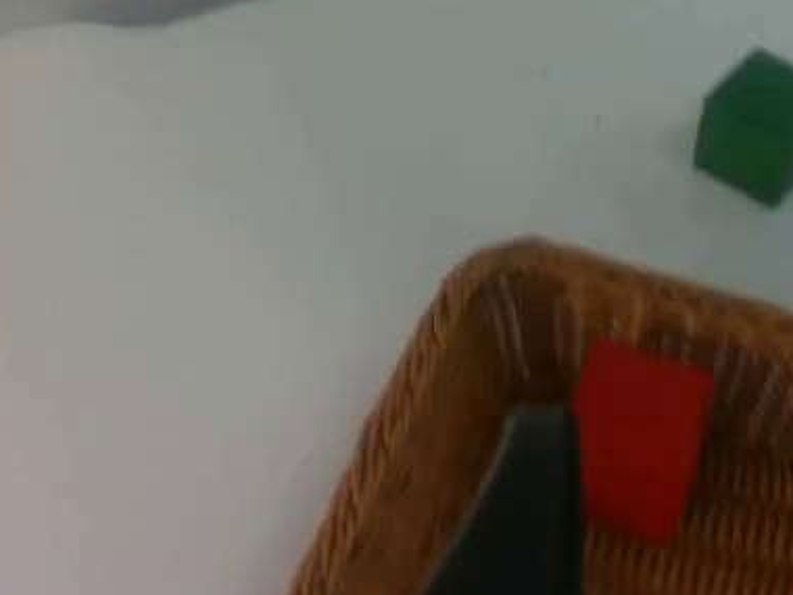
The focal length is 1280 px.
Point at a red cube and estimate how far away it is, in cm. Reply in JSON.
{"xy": [641, 406], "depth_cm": 46.4}
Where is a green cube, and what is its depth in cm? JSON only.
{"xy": [766, 124], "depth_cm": 59.6}
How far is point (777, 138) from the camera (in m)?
0.594
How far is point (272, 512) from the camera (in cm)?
49.6
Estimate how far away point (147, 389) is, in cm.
53.4
